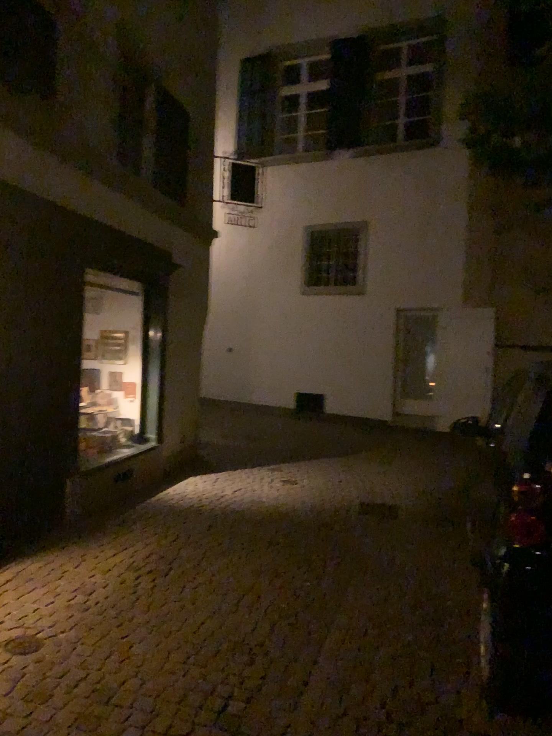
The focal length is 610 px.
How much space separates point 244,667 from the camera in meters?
2.92

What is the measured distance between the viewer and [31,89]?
406cm

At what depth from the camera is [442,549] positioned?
15.1 ft

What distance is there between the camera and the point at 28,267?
13.4 feet

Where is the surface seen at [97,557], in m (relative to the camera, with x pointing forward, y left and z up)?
(4.09, 1.18, -1.32)

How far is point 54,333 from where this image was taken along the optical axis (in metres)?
4.55

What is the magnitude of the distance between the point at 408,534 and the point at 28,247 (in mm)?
3547

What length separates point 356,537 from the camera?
4.85 meters

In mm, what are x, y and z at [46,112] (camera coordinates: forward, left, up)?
(4121, 1538, 1665)

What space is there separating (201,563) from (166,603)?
669 mm

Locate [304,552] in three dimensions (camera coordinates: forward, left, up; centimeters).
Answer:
(450, -22, -141)

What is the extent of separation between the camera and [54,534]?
4.42m

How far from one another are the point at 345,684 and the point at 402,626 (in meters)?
0.71

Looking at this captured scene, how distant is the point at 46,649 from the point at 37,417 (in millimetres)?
1795

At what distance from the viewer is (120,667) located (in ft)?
9.27

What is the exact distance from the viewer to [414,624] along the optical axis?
11.4ft
